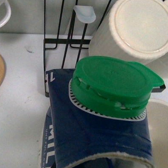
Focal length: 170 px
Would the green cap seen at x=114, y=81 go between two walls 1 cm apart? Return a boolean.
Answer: false
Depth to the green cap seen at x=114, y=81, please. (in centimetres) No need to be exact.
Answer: approximately 8 cm
